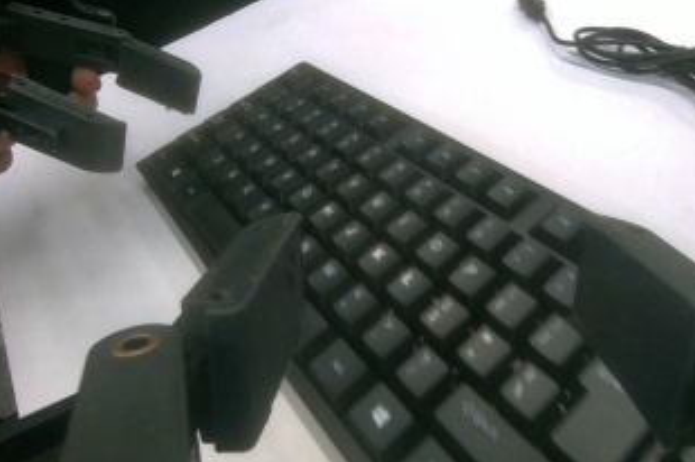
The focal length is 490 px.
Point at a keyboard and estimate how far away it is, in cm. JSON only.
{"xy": [453, 386], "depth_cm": 15.5}
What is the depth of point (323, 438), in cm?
17.1
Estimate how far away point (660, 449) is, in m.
0.132
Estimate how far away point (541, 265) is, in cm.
17.7
